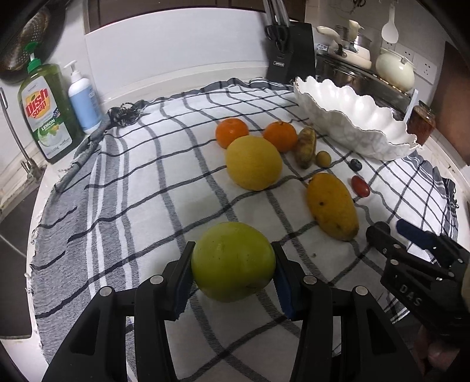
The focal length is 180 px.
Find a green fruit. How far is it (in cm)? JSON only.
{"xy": [233, 261], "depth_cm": 8.2}
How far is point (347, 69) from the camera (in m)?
0.406
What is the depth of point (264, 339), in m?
0.107
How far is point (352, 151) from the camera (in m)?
0.257
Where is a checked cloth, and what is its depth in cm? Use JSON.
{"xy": [132, 182], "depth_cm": 20.5}
